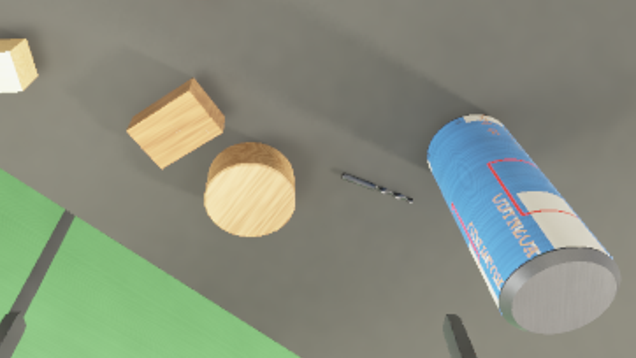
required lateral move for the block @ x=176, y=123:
Left
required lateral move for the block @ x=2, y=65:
Left
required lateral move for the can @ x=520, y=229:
Right
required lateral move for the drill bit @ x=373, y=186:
Right
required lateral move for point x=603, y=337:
Right
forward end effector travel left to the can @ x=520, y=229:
9 centimetres
